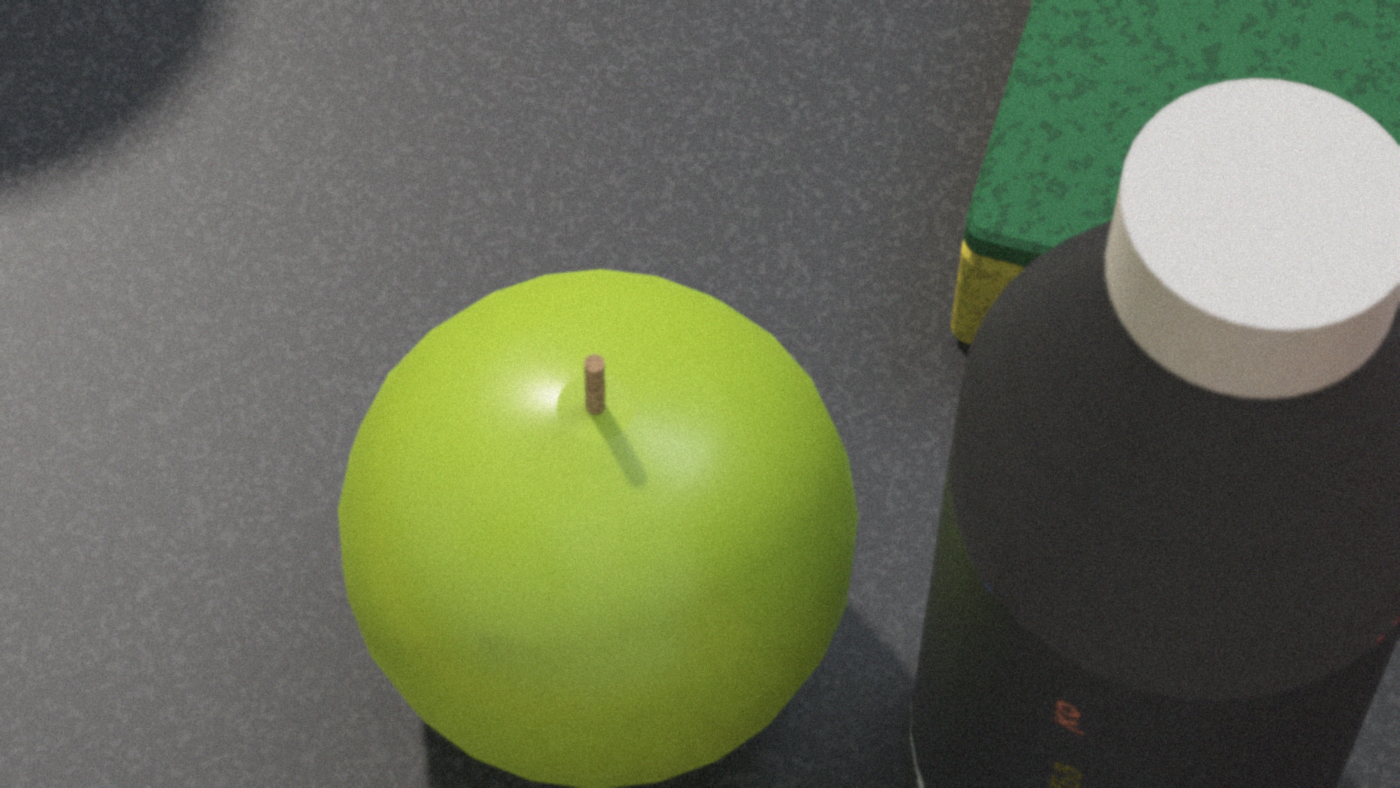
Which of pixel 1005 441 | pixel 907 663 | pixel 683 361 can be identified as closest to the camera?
pixel 1005 441

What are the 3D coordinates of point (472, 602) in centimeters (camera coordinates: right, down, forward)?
(-2.8, 2.5, 41.2)

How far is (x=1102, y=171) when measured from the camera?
47.2cm

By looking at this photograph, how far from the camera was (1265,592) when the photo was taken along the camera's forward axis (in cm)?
35.7

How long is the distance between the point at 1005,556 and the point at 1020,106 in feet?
0.41

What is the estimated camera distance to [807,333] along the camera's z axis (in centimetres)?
49.3

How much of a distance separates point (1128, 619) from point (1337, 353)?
4.1 centimetres

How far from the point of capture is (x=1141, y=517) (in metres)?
0.35

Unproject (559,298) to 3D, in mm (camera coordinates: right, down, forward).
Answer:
(-18, -12, 428)

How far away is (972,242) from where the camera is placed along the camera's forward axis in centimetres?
46.9

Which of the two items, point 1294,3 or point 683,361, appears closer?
point 683,361

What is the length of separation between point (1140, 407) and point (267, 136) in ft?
0.65

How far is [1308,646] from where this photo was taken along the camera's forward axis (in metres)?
0.36

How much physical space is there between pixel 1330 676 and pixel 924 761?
0.07 metres

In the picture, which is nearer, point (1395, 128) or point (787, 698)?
point (787, 698)

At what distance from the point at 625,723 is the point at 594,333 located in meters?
0.05

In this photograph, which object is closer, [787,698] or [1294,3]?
[787,698]

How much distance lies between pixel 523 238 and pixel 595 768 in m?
0.10

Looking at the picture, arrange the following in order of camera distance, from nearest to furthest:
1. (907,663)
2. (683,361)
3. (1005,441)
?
(1005,441)
(683,361)
(907,663)

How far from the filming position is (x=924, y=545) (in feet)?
1.56

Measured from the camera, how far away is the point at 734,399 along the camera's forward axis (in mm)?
420

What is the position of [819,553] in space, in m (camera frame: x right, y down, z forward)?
(0.015, 0.020, 0.423)

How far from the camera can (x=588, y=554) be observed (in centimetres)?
40.9
